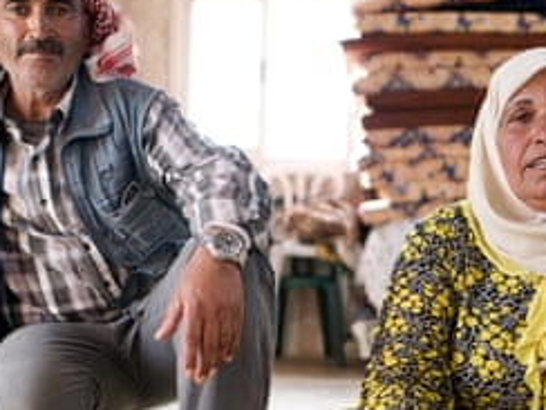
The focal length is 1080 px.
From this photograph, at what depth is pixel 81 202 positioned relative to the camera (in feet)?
6.41

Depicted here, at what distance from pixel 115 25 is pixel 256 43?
532cm

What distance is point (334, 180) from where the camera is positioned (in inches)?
279

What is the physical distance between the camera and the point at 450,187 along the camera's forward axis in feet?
19.5

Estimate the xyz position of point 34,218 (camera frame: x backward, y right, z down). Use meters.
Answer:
(-2.00, -0.44, 0.03)

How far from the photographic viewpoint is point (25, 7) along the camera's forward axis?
196 cm

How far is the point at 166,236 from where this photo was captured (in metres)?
2.00

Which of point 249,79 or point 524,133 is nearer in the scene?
point 524,133

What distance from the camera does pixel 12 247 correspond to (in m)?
2.03

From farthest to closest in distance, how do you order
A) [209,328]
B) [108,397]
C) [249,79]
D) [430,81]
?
[249,79], [430,81], [108,397], [209,328]

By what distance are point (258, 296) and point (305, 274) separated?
16.4 feet

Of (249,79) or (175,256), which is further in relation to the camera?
(249,79)

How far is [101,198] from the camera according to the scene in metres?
1.95

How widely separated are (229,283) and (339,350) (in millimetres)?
5165

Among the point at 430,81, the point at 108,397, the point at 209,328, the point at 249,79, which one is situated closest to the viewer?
the point at 209,328

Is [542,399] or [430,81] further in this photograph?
[430,81]

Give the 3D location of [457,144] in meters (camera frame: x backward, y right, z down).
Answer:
(-5.94, 1.00, -0.32)

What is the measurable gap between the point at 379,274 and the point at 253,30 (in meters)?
2.23

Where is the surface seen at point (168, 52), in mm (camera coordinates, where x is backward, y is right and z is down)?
(-7384, -705, -1022)

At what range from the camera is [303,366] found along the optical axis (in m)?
6.54

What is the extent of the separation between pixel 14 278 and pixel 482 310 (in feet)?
2.91

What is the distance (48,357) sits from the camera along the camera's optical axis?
73.3 inches

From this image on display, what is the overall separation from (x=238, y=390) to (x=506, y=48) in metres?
4.66
